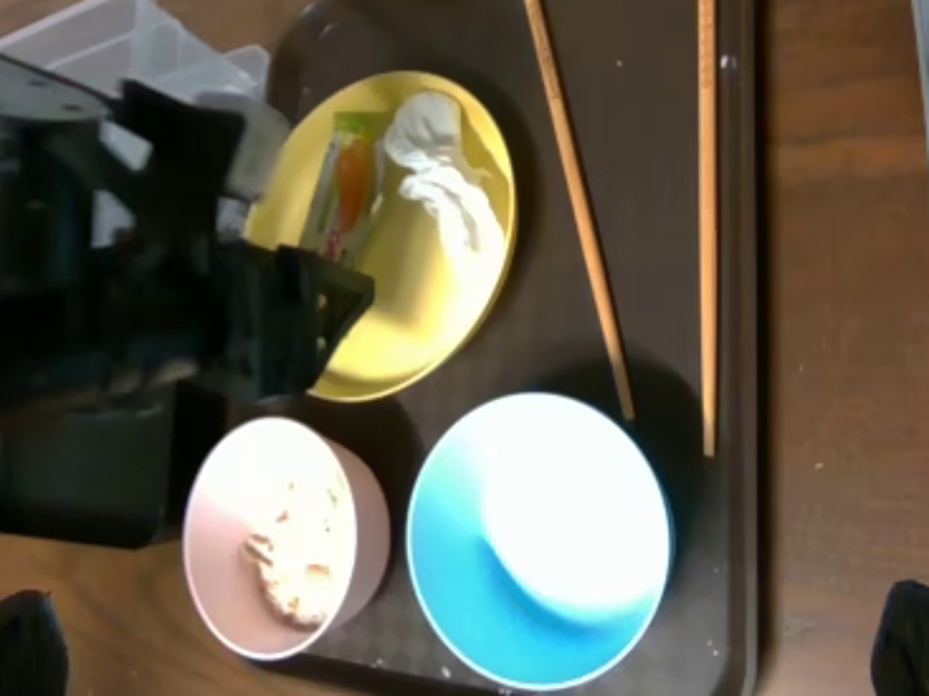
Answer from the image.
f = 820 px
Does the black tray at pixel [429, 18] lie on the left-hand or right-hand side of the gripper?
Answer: left
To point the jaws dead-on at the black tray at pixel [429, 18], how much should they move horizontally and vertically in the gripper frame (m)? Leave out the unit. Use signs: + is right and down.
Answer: -0.017, -0.053
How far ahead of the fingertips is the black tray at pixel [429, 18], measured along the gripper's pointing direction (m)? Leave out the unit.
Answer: 0.437
